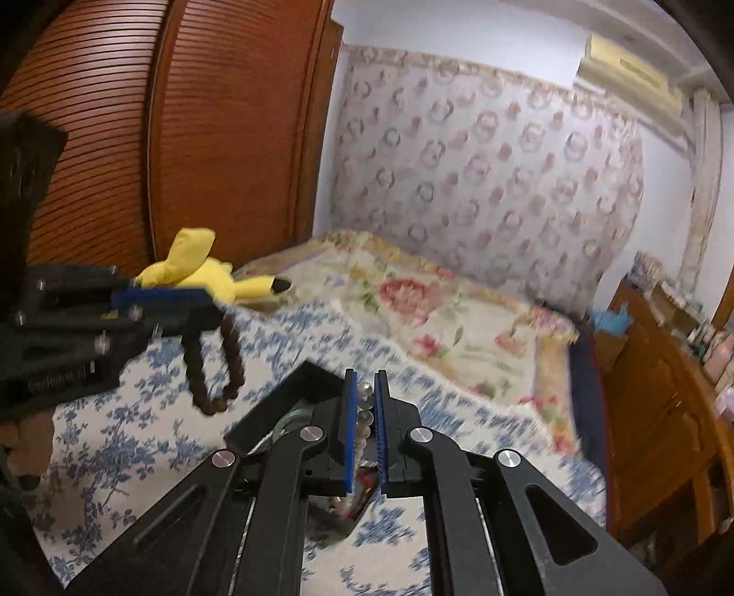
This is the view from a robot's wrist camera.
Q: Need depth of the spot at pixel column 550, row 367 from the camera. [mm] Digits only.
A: 856
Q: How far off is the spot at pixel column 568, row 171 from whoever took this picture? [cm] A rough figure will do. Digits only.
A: 133
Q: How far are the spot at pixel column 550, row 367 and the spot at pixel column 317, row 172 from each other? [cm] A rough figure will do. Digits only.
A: 202
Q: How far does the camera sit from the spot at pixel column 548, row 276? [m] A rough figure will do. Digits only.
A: 1.69
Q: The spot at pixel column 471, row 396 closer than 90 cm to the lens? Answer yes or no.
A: Yes
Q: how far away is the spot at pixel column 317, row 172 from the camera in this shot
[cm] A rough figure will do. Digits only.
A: 201
